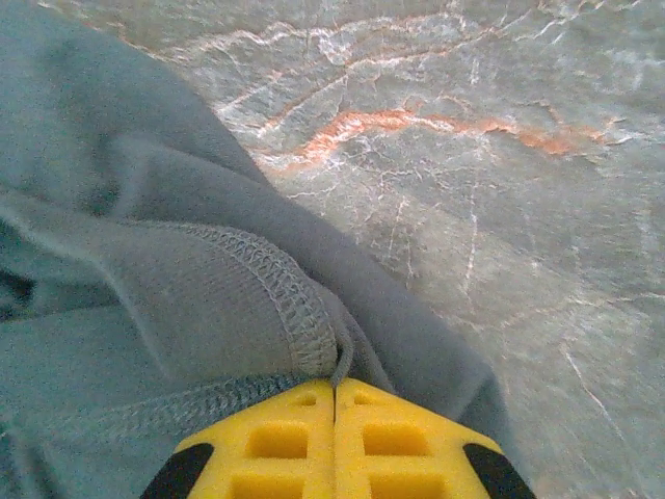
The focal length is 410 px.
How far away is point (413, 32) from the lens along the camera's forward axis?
0.376 feet

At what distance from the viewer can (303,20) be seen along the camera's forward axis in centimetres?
11.7

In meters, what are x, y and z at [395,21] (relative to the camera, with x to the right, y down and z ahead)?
(0.017, -0.064, 0.115)

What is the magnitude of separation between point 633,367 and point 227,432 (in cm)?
10.5

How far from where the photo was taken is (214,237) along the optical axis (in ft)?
0.34

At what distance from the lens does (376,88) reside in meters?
0.12

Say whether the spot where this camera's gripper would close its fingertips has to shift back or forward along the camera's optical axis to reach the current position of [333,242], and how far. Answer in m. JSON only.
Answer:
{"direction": "forward", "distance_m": 0.018}

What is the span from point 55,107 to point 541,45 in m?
0.14

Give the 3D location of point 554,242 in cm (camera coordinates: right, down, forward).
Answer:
(5.9, -0.1, 11.0)

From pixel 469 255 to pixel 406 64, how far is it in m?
0.06

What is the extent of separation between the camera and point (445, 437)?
0.07m

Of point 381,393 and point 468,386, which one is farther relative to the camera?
point 468,386

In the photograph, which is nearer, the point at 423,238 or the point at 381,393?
the point at 381,393

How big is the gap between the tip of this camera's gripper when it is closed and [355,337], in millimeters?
15

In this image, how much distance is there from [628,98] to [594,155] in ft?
0.06

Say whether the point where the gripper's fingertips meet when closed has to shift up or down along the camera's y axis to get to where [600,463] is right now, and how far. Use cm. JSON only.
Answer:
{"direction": "down", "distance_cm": 2.2}

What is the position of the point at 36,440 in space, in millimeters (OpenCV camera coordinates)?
(-82, 53, 111)

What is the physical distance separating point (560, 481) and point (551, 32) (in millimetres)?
122

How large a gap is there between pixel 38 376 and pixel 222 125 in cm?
8.5

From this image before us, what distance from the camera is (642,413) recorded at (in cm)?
10.6

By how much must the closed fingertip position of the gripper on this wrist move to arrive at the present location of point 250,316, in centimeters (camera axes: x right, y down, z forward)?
(-2.0, -1.9, 0.0)

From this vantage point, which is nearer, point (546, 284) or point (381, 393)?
point (381, 393)

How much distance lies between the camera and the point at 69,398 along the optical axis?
107 mm

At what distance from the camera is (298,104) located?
0.382 ft

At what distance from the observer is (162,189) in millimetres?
111
